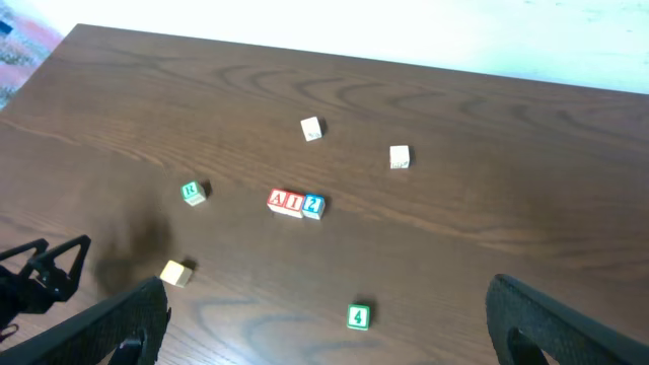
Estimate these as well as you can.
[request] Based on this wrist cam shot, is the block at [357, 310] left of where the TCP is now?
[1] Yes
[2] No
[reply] 2
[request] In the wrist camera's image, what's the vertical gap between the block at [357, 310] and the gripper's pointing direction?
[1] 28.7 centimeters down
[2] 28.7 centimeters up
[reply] 1
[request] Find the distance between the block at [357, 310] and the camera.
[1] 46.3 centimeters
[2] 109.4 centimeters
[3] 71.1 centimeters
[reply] 1
